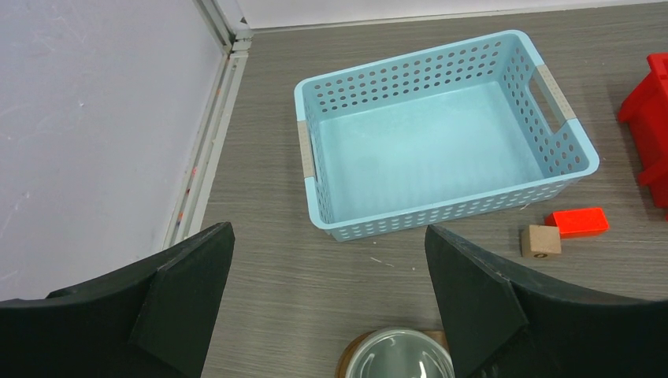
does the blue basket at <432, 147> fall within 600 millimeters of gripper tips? Yes.
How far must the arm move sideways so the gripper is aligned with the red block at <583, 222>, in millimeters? Should be 274 millimeters to the right.
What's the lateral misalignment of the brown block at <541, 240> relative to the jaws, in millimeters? 226 millimeters to the right, more or less.
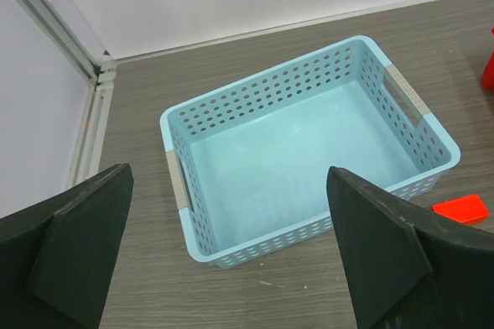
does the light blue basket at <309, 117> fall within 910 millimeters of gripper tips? Yes.
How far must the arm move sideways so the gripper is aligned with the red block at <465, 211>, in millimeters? Should be 252 millimeters to the right.
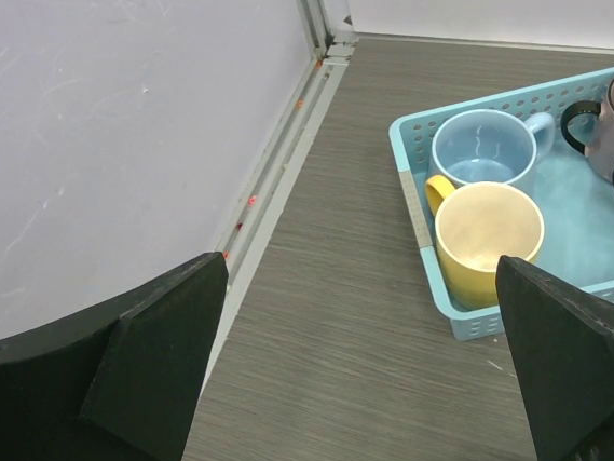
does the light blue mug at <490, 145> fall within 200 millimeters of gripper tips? No.
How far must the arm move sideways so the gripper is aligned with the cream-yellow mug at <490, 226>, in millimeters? Should be 101 millimeters to the right.
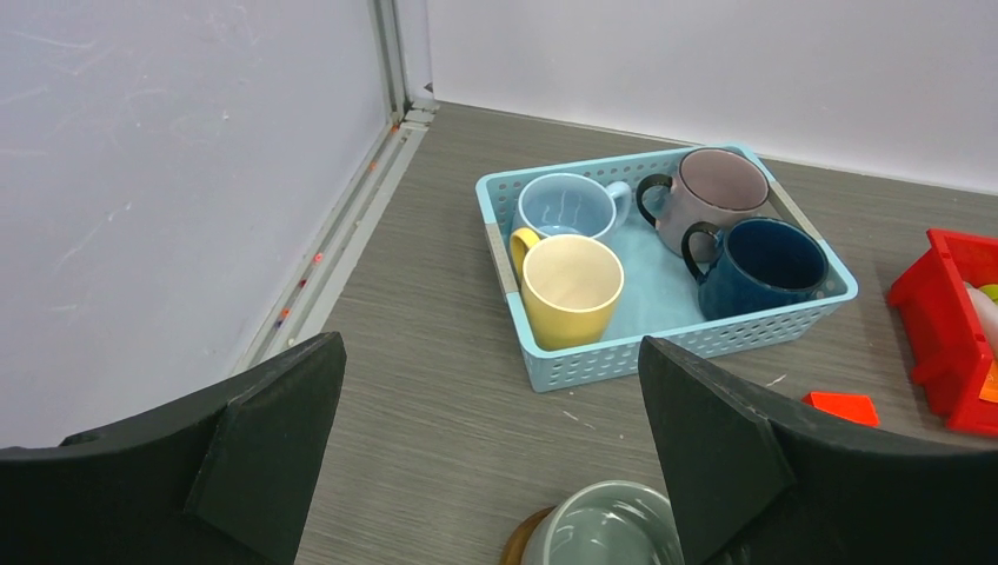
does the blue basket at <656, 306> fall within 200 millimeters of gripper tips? No.
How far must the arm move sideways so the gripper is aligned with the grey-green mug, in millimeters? Should be 80 millimeters to the right.
